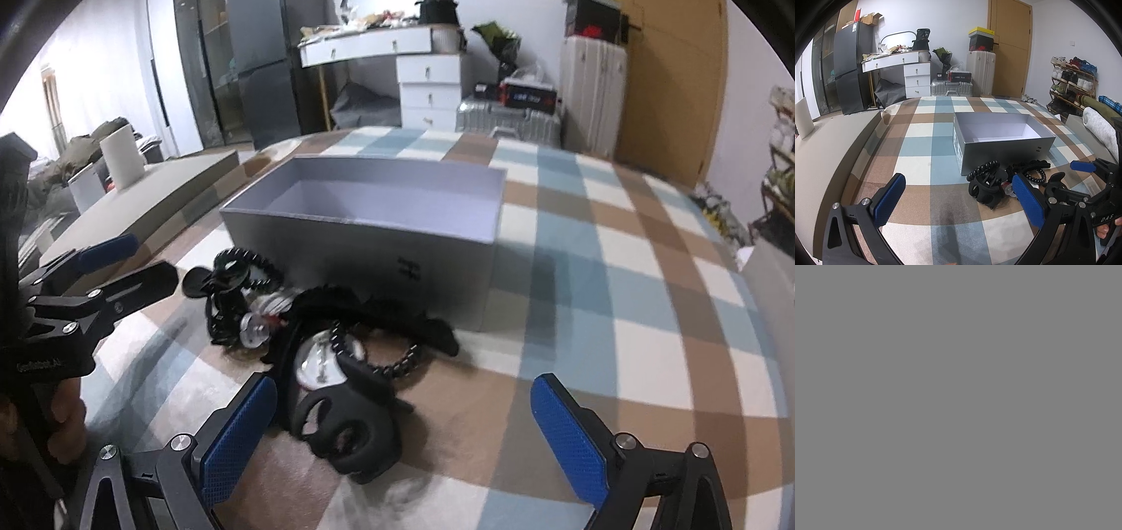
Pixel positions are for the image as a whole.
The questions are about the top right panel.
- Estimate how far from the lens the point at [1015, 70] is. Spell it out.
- One hundred ninety-one centimetres
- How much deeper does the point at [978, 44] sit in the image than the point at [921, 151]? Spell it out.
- One hundred seven centimetres
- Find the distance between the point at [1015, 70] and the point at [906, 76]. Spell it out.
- One hundred eighty-seven centimetres
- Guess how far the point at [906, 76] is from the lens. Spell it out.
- One hundred thirty-six centimetres
